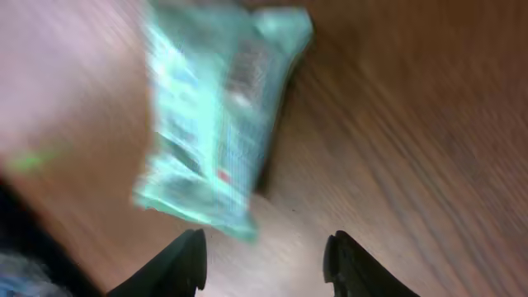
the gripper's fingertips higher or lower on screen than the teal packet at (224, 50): Lower
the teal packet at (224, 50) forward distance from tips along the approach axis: 68 mm
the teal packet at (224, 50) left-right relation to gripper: Left
